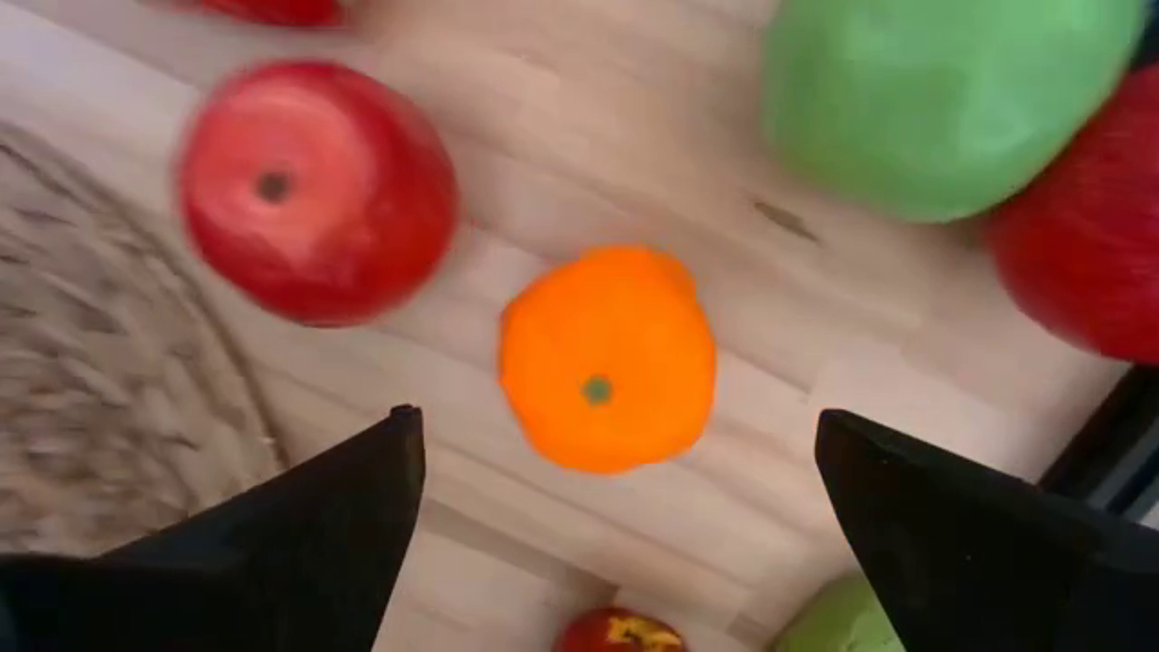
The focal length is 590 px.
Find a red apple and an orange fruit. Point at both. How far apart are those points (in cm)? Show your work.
Red apple: at (319, 191), depth ≈ 15.1 cm
Orange fruit: at (607, 359), depth ≈ 16.5 cm
Gap in the image plane ≈ 8.7 cm
Depth gap = 16.5 - 15.1 = 1.4 cm
Straight-line distance = √(gap in the image plane² + depth gap²) = √(8.7² + 1.4²) = 8.8 cm
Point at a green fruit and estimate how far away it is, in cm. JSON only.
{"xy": [951, 91], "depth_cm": 12.4}
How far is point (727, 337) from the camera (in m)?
0.218
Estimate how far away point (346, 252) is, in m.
0.155
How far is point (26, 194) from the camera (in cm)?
22.3
